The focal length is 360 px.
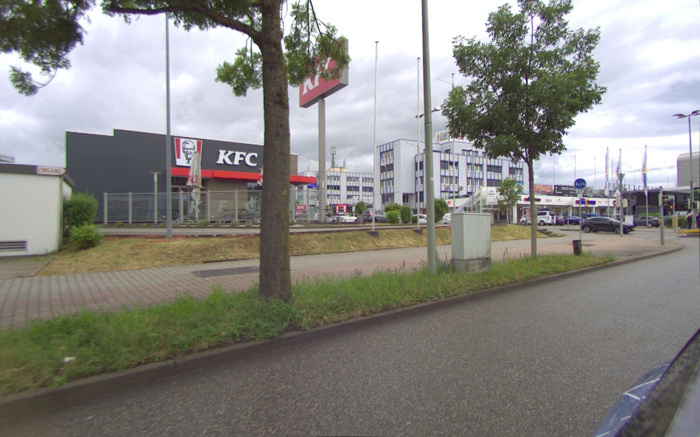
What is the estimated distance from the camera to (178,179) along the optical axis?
1047 inches

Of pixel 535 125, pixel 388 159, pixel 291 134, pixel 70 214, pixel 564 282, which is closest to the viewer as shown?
pixel 291 134

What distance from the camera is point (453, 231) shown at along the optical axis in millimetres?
8066

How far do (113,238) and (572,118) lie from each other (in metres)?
14.5

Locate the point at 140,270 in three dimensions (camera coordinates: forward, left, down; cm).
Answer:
(877, 495, 130)

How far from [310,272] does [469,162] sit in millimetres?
76199

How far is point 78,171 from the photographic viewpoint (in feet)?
68.8

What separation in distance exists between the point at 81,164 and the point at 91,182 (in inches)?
42.0

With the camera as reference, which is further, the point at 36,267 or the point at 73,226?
the point at 73,226

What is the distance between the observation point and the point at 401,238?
16.3m

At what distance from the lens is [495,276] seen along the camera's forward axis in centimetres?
759

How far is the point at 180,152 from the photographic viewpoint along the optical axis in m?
23.9

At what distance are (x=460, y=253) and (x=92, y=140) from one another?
74.2ft

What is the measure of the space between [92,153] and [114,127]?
6.59 ft

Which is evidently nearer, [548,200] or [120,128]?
[120,128]

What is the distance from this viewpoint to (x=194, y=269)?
352 inches

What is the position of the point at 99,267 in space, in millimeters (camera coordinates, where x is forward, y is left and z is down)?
(9043, 6135, 1266)

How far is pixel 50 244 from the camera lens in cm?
1146

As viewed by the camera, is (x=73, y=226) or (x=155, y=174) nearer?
(x=73, y=226)

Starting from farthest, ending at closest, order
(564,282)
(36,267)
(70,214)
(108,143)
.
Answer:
1. (108,143)
2. (70,214)
3. (36,267)
4. (564,282)

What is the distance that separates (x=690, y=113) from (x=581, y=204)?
125 ft

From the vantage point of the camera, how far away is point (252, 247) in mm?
11955

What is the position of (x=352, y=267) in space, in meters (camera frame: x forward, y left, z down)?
(9.75, -0.20, 1.37)
